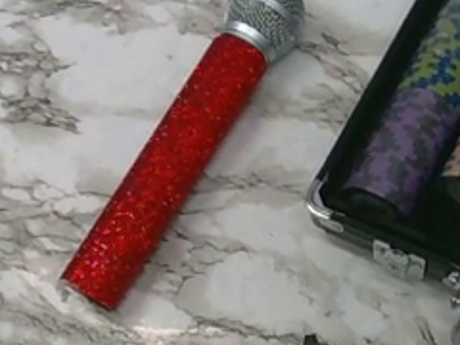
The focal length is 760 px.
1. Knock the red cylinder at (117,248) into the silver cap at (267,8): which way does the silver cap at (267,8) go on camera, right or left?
Right.
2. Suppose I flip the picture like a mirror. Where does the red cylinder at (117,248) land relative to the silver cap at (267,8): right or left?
Right.
